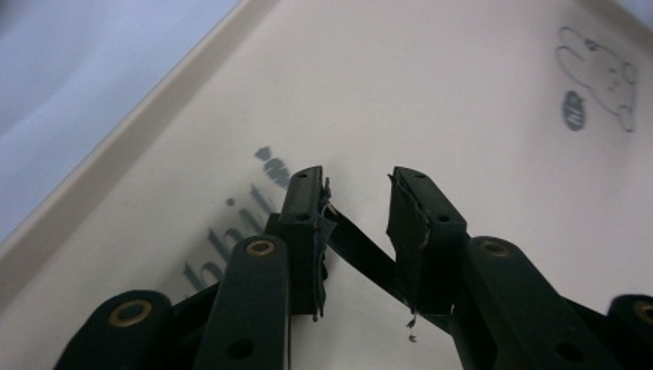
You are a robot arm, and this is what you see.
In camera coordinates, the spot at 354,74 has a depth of sixteen centimetres.
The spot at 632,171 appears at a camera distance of twenty centimetres.
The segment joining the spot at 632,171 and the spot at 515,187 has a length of ten centimetres.
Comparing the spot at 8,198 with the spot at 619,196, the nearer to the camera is the spot at 8,198.
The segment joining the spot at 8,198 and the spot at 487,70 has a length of twenty-two centimetres.
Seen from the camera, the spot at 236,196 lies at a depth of twelve centimetres.
